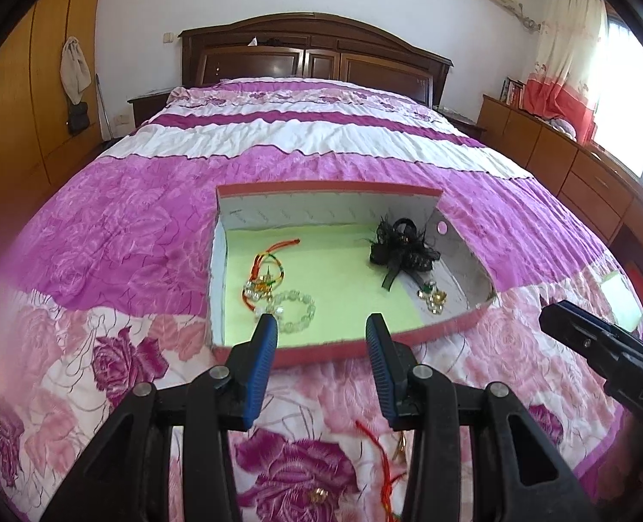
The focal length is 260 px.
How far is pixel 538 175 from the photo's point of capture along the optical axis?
51.76 inches

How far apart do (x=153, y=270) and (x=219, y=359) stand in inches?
6.03

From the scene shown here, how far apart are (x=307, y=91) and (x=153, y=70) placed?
1.345 metres

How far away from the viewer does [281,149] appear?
0.530 metres

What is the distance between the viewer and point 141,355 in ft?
0.598

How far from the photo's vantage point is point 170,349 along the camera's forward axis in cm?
19.6

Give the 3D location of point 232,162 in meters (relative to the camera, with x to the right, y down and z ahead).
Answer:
(-0.164, -0.183, 0.446)

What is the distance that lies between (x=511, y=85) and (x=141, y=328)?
2854mm

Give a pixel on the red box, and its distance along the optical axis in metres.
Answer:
(357,347), 0.198 metres

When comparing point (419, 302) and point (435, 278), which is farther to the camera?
point (435, 278)

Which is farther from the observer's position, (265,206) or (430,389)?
(265,206)

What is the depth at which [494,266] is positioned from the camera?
331 millimetres

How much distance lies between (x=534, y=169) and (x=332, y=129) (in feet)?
5.432

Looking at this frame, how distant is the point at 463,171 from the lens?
638 millimetres

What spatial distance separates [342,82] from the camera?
1.377 meters

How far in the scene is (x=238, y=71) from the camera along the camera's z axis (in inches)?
54.77

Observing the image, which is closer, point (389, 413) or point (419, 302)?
point (389, 413)

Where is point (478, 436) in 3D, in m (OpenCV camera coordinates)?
(0.045, 0.050, 0.053)
